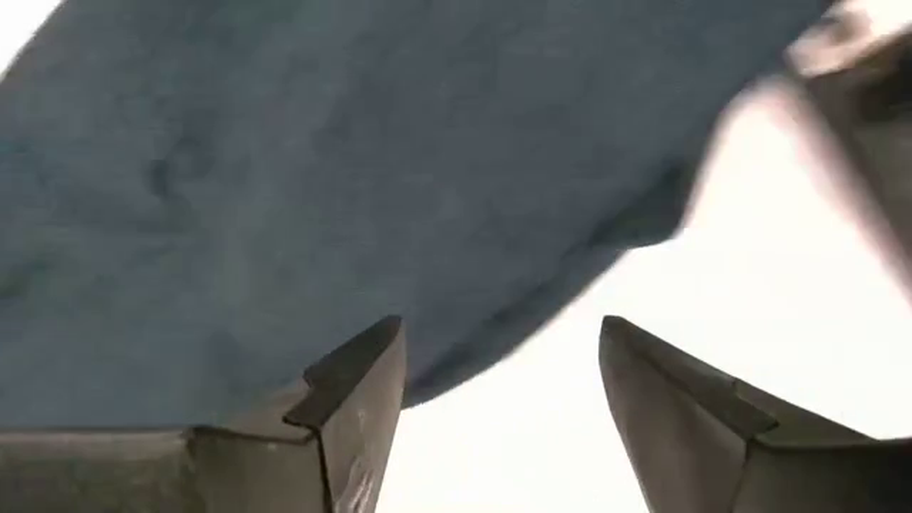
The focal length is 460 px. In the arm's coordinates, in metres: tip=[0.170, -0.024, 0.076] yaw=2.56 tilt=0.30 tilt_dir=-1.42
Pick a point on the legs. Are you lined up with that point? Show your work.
Legs: pixel (470, 358)
Going straight down, the gripper lands at: (521, 284)
Gap right in the image: about -0.020 m
Gap up in the image: about -0.033 m
Image right, in the arm's axes = (cos(yaw), sin(yaw)) = (cos(2.56), sin(2.56)) = (-0.836, 0.549)
Image up, in the arm's axes = (-sin(yaw), cos(yaw)) = (-0.549, -0.836)
Move = gap right * image right + gap up * image up = -0.020 * (-0.836, 0.549) + (-0.033) * (-0.549, -0.836) = (0.035, 0.017) m
Goal = tip + move = (0.170, -0.024) + (0.035, 0.017) = (0.205, -0.007) m
Distance to move = sqrt(0.035^2 + 0.017^2) = 0.039 m
Lined up (within 0.02 m)? 0.039 >= 0.02, so no
